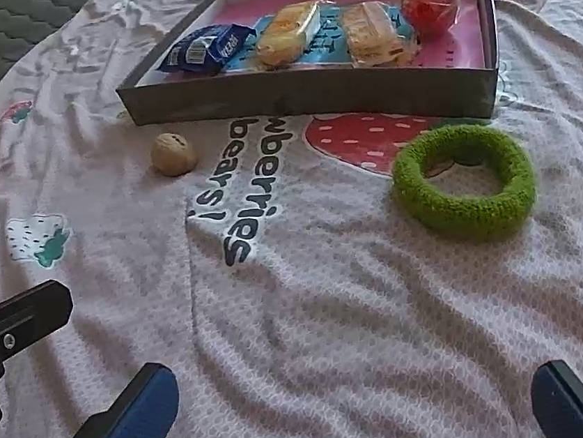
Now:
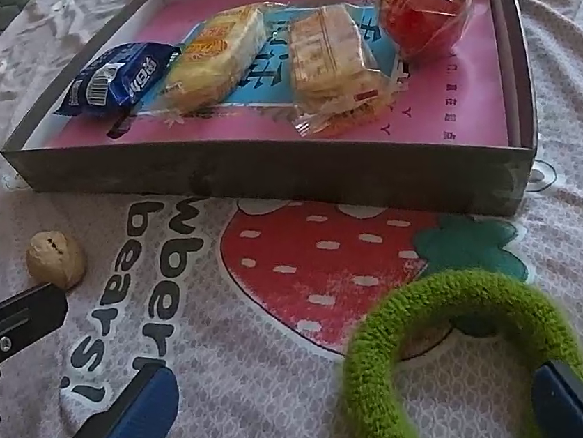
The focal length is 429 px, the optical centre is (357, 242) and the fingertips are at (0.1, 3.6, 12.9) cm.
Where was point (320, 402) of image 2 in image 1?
[379, 194]
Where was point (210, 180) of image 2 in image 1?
[290, 104]
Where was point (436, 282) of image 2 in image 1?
[441, 130]
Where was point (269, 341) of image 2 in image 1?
[344, 172]
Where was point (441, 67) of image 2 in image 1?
[443, 41]
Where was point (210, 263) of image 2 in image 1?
[298, 143]
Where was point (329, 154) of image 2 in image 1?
[377, 77]
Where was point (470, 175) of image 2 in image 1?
[460, 89]
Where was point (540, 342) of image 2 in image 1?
[507, 165]
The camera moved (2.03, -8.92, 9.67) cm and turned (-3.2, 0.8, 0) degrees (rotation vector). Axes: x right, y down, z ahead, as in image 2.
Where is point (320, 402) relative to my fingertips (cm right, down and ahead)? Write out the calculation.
Match in image 1: (379, 194)
Lens distortion: small
With the camera's turn undone = (379, 194) rotated by (3.2, -0.8, 0) degrees = (373, 170)
Parallax in y = 170 - 402 = -232 px
Pixels from centre = 170 - 242 = -72 px
Depth = (focal length * move down - pixels from centre * move ahead) / parallax = (429 * (-8.92) - (-72) * 9.67) / (-232) = (-3826.68 - (-696.24)) / (-232) = -3130.44 / (-232) = 13.5 cm
Right of the camera ≈ -1.2 cm
Down from the camera ≈ 5.3 cm
Offset = (right, down, depth) - fingertips = (-1.2, 5.3, 13.5) - (0.1, 3.6, 12.9) = (-1.3, 1.7, 0.6) cm
Between the fingers? maybe
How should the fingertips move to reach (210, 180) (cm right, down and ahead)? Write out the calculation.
Match in image 1: (290, 104)
Lens distortion: too large to triangulate
Depth ≈ 19.0 cm
Right of the camera ≈ -6.9 cm
Down from the camera ≈ -2.9 cm
Offset = (right, down, depth) - fingertips = (-6.9, -2.9, 19.0) - (0.1, 3.6, 12.9) = (-7.0, -6.5, 6.1) cm
Between the fingers? no
